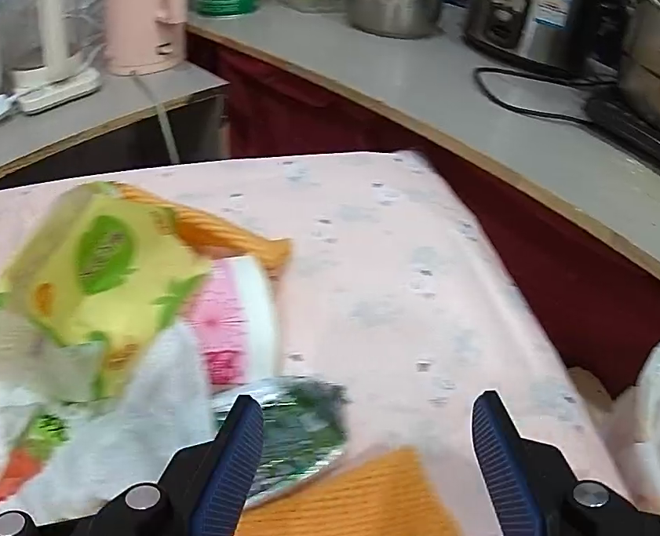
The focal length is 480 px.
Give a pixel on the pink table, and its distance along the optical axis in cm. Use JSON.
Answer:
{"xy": [402, 269], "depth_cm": 38.4}

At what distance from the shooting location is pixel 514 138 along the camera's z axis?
1.704ft

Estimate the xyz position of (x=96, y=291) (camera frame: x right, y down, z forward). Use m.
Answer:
(-0.132, 0.013, 0.250)

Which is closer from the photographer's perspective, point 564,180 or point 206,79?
point 564,180

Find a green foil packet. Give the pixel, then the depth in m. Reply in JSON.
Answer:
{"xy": [297, 442], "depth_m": 0.252}

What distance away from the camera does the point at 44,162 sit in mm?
560

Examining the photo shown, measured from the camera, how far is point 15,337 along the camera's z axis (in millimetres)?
201

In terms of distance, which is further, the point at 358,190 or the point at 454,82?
the point at 454,82

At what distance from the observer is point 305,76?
625 millimetres

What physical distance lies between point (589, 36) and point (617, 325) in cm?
49.7

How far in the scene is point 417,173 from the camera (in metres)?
0.50

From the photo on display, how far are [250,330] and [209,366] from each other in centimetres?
3.3

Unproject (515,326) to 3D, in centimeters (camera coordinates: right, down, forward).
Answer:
(14.0, 4.5, 34.6)

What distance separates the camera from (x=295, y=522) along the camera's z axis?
0.22 metres

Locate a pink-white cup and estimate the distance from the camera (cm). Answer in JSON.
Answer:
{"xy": [238, 324], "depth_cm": 28.3}

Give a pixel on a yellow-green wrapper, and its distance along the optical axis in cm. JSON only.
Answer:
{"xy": [104, 269], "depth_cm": 25.4}

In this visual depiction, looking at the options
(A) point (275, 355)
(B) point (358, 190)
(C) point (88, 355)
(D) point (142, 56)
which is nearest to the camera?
(C) point (88, 355)

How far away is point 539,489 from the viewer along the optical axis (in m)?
0.08

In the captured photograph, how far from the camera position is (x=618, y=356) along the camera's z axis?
0.55 metres

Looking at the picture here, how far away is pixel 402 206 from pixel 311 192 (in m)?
0.09

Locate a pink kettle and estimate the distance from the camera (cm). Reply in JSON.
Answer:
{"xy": [144, 2], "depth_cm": 64.5}

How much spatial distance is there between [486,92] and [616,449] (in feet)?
1.61
